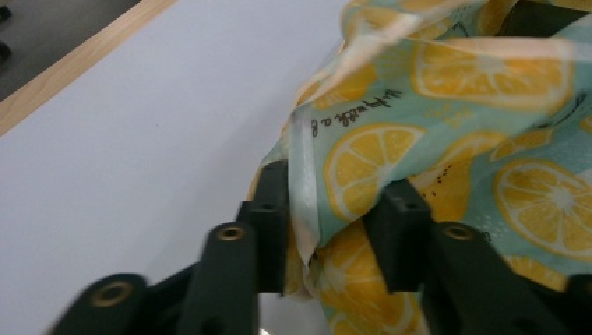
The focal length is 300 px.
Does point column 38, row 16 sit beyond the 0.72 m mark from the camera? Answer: Yes
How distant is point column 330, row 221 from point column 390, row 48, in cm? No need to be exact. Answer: Around 6 cm
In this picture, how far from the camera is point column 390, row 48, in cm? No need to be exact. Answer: Around 11 cm
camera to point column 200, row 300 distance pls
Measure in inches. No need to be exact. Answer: Around 2 in
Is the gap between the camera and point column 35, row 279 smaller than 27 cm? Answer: Yes
